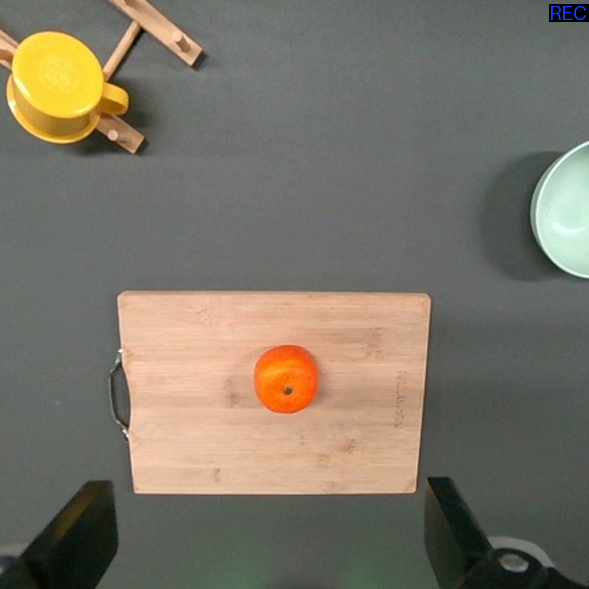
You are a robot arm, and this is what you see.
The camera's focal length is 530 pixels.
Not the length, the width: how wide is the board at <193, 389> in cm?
32.6 cm
